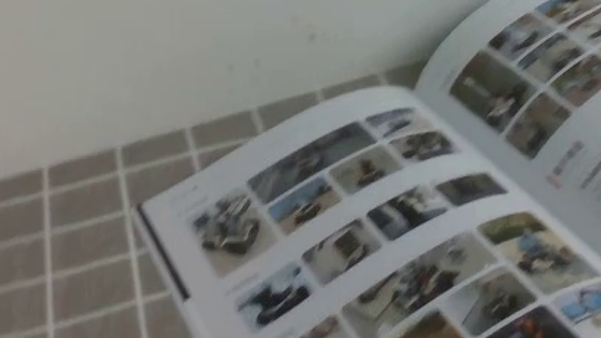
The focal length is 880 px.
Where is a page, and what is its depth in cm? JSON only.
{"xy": [353, 254], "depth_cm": 49.8}
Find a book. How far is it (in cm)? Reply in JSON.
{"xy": [447, 235], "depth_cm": 49.8}
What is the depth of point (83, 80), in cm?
57.9
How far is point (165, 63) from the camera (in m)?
0.595
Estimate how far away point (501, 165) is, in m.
0.572
